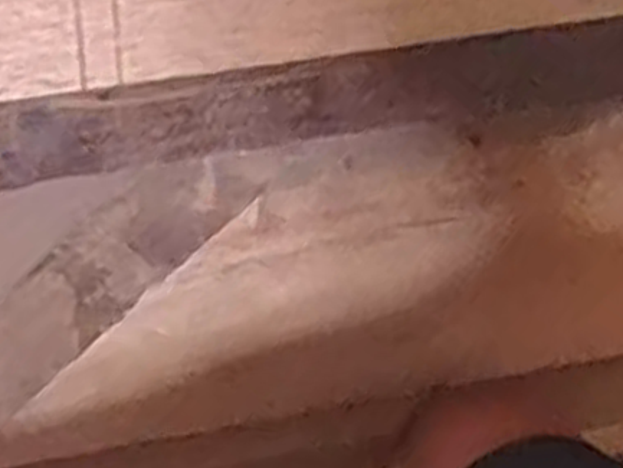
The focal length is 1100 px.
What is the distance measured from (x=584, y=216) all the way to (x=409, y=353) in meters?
0.143

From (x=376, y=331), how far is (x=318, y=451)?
0.118 meters

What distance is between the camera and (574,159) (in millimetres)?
626

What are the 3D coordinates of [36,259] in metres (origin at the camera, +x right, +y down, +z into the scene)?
(-0.102, 0.009, 0.412)

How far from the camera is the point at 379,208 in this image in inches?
23.76

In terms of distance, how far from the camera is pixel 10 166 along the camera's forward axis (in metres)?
0.329

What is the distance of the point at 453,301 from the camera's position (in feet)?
2.279

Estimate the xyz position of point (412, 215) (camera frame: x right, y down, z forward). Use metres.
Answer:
(0.056, -0.011, 0.615)

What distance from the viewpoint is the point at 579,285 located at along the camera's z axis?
720mm

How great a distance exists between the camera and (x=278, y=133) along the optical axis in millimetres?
352

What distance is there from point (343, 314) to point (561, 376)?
18.7 cm

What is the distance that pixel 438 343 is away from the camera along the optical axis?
0.719 metres

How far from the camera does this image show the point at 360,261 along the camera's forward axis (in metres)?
0.638

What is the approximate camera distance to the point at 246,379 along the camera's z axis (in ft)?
2.277

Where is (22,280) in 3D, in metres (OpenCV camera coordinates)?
(-0.109, 0.017, 0.417)
